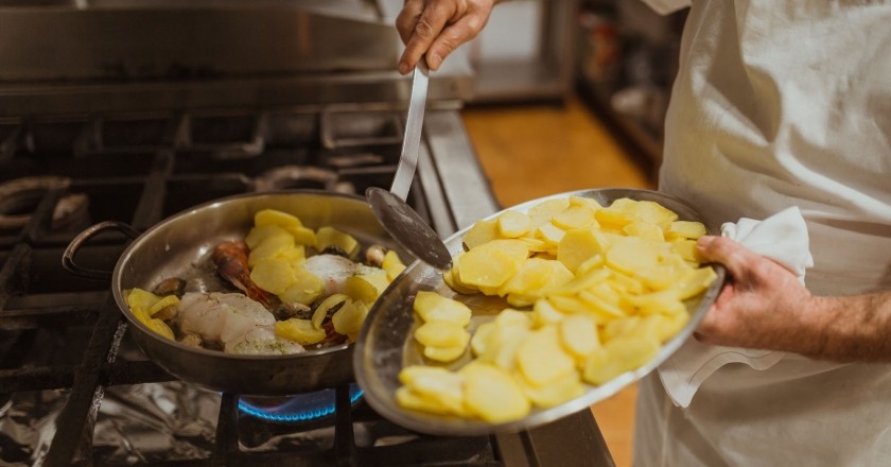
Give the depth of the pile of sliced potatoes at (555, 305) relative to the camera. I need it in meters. 1.021
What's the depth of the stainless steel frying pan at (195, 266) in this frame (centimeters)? 129.4
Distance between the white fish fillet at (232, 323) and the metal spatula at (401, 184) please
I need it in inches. 9.1
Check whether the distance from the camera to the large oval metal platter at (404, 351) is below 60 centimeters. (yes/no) No
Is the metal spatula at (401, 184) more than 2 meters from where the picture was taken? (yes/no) No
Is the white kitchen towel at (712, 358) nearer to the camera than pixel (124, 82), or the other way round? white kitchen towel at (712, 358)
